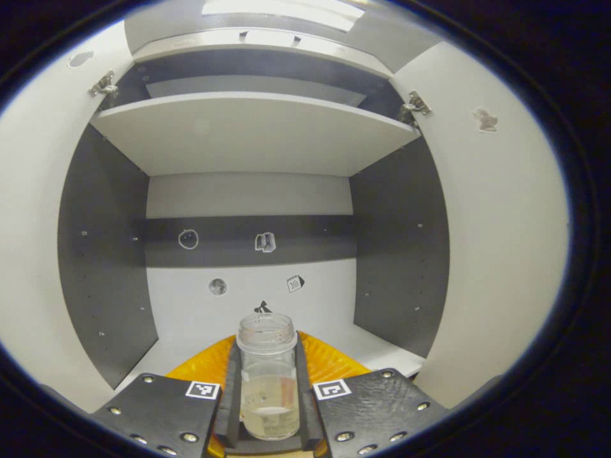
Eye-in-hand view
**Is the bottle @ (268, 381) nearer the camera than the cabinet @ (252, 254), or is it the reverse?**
the bottle

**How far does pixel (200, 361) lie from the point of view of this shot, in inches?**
3in

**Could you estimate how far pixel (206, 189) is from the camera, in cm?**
41cm

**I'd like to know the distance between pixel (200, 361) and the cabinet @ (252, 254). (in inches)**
14in

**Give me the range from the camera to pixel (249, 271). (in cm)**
43cm

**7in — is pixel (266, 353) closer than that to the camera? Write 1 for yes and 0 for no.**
1

